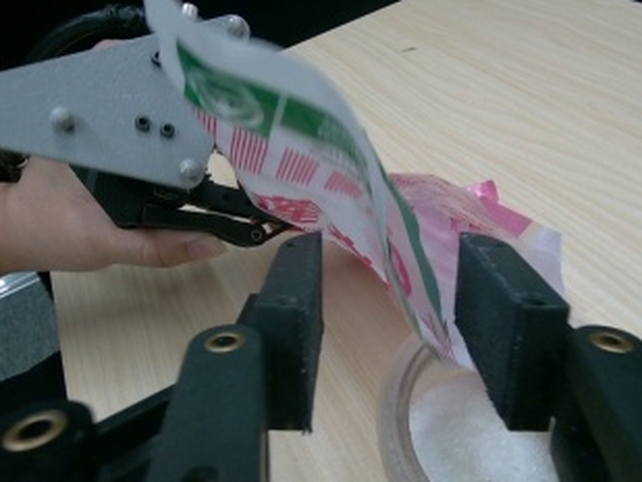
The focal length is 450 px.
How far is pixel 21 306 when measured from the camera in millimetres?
1243

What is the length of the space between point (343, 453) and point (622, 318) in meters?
0.161

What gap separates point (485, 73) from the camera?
40.3cm

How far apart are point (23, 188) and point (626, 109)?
404 millimetres

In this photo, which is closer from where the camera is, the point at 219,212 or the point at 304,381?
the point at 304,381

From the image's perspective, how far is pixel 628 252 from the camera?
0.828 ft

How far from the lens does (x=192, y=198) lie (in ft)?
0.644

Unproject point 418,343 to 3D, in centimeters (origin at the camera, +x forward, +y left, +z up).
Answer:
(14.5, -3.2, -3.3)

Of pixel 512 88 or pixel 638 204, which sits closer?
pixel 638 204

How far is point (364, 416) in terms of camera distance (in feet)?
0.737

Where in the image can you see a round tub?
[395,406]

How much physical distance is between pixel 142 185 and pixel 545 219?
0.236 meters

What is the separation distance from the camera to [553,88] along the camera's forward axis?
1.211ft

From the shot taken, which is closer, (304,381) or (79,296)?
(304,381)

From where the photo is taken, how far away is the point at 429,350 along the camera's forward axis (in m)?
0.144

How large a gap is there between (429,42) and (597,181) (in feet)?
0.818

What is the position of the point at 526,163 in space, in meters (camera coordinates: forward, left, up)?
(0.318, -0.150, 0.057)

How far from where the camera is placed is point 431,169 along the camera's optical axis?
333 millimetres
